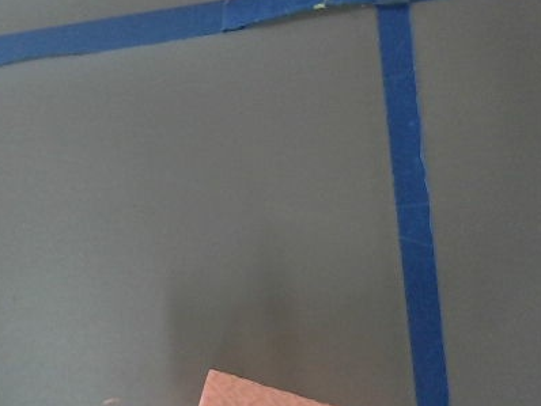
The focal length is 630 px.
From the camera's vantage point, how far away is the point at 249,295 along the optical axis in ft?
0.627

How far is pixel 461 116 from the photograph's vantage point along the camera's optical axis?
192 millimetres

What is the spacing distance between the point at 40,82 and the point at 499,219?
0.475ft

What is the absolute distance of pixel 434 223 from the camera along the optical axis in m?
0.191

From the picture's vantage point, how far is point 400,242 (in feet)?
0.627

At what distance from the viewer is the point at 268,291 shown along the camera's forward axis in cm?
19.1

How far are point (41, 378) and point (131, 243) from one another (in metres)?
0.052

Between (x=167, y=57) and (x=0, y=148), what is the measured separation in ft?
0.196

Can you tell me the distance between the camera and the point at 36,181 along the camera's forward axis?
0.193 metres

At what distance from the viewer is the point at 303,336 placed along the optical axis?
191 millimetres

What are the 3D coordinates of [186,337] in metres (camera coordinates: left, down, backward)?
(0.026, 0.042, -0.191)

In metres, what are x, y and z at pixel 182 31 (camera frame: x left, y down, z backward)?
(0.027, -0.052, -0.194)

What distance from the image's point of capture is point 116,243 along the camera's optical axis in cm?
19.2

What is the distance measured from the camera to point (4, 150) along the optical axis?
0.635 feet

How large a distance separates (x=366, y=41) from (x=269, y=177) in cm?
4.9

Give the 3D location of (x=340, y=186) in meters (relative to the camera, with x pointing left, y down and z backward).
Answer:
(-0.021, -0.005, -0.192)

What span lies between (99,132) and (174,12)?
0.140 feet

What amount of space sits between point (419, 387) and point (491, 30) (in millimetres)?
107
